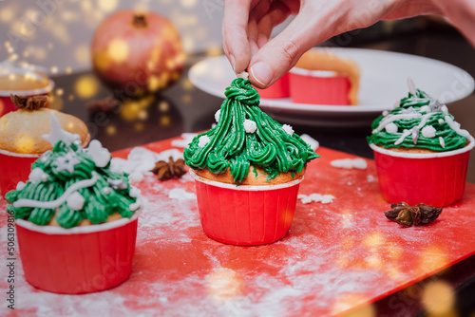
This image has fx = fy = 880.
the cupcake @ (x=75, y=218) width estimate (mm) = 61
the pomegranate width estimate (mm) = 79
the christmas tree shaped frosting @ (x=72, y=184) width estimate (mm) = 65
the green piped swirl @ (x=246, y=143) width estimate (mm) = 70
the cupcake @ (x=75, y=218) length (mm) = 91
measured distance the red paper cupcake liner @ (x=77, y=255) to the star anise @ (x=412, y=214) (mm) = 201
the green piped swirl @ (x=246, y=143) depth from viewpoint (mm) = 494
